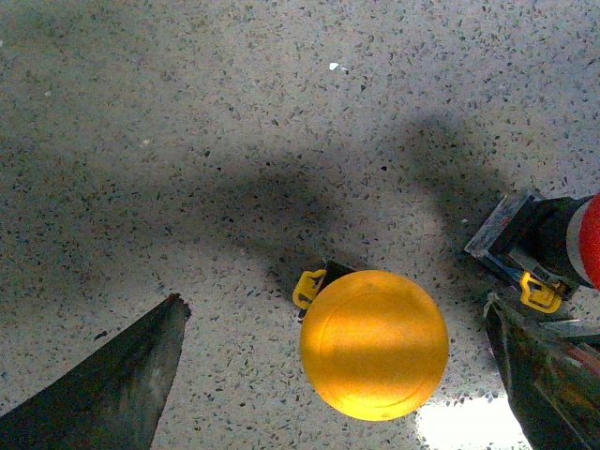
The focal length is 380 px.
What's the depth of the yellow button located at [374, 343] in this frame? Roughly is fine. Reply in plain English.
The yellow button located at [374, 343] sits about 9 centimetres away.
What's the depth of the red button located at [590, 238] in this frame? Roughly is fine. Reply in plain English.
The red button located at [590, 238] sits about 9 centimetres away.
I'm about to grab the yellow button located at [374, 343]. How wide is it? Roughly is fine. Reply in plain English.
It's about 4 centimetres across.
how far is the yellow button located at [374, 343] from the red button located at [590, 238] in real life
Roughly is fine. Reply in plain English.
The distance is about 6 centimetres.
